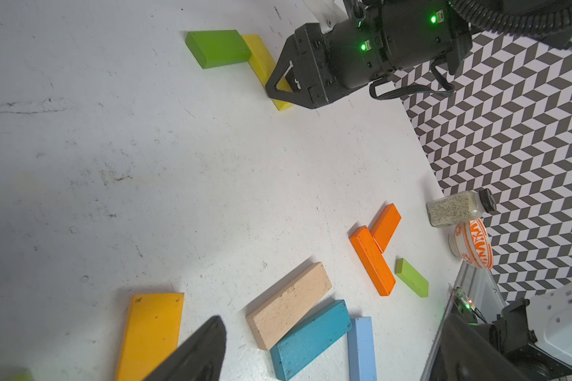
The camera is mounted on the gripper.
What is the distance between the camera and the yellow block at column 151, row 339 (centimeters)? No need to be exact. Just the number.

15

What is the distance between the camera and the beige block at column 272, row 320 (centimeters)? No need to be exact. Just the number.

21

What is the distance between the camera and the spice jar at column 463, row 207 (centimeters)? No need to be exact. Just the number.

46

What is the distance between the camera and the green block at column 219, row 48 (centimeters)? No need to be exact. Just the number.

26

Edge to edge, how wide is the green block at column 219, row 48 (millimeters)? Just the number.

38

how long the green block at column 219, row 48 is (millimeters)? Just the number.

63

